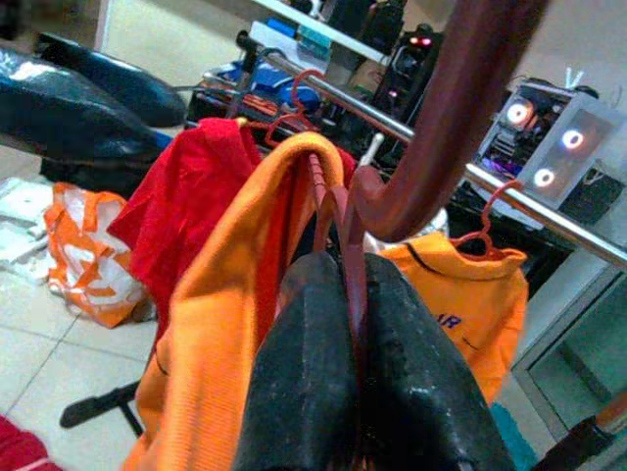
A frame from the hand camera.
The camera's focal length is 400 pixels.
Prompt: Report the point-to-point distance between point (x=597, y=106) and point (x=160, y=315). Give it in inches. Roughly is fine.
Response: 54 inches.

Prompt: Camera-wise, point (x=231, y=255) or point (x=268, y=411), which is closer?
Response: Point (x=268, y=411).

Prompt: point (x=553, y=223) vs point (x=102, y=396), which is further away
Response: Point (x=102, y=396).

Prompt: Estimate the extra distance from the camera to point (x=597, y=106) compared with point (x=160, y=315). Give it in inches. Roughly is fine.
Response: 20 inches.

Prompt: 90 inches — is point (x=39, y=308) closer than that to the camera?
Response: Yes.

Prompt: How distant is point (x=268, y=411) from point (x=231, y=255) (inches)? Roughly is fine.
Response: 4 inches.

